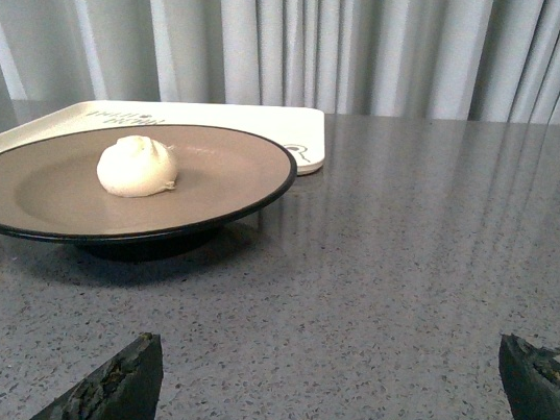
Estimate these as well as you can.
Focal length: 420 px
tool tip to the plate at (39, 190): 0.270m
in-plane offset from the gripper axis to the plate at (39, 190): left 0.183m, then down 0.037m
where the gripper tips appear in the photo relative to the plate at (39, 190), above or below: below
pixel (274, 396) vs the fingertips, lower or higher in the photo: lower
